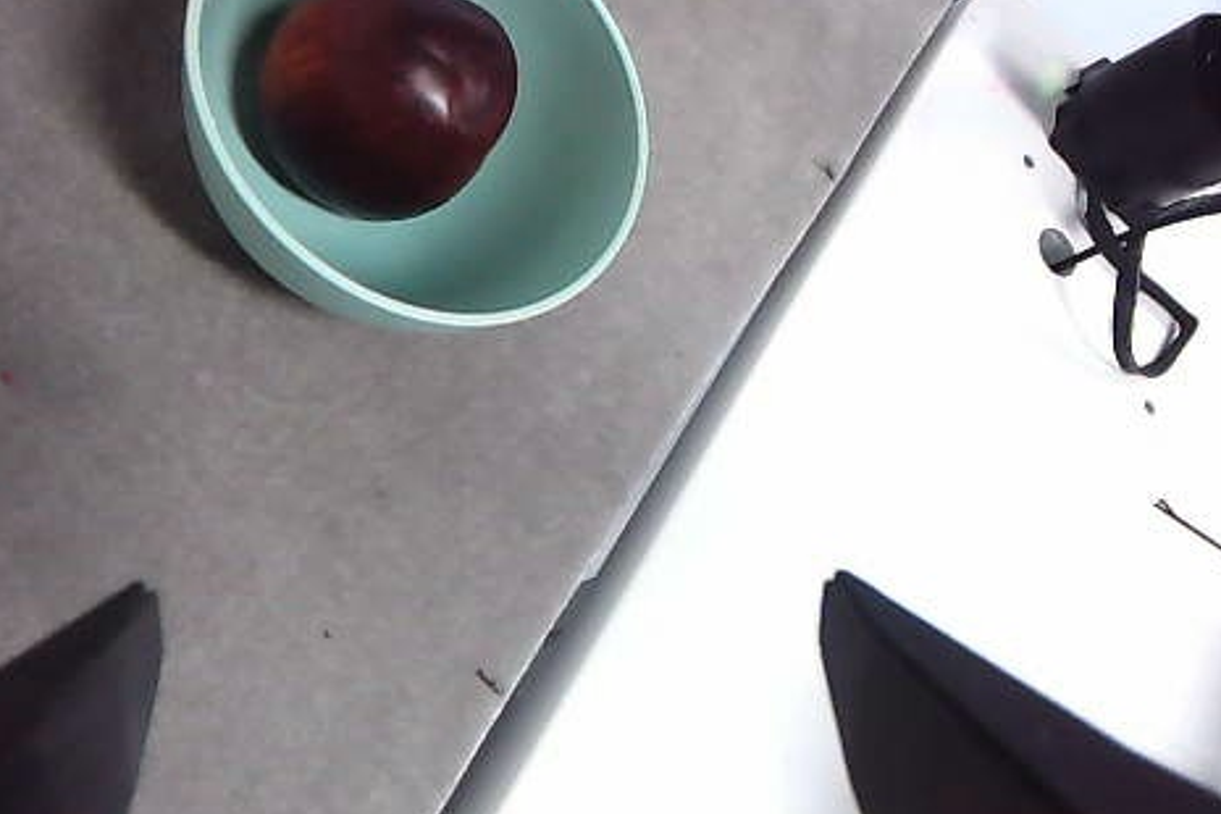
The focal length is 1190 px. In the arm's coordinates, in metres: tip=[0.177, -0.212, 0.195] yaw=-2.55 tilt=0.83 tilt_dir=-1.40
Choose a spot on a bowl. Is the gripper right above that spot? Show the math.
Bowl: at (542, 256)
Spot straight below the gripper: (187, 722)
Offset right in the image ≈ 0.074 m
Offset up in the image ≈ 0.115 m
Image right, in the arm's axes = (cos(yaw), sin(yaw)) = (cos(-2.55), sin(-2.55)) = (-0.830, -0.558)
Image up, in the arm's axes = (-sin(yaw), cos(yaw)) = (0.558, -0.830)
Move = offset right × image right + offset up × image up = 0.074 × (-0.830, -0.558) + 0.115 × (0.558, -0.830) = (0.003, -0.137) m
Goal = tip + move = (0.177, -0.212) + (0.003, -0.137) = (0.180, -0.349) m
Length of the move = √(0.003² + (-0.137)²) = 0.137 m
Lined up (within 0.02 m)? 0.137 ≥ 0.02, so no
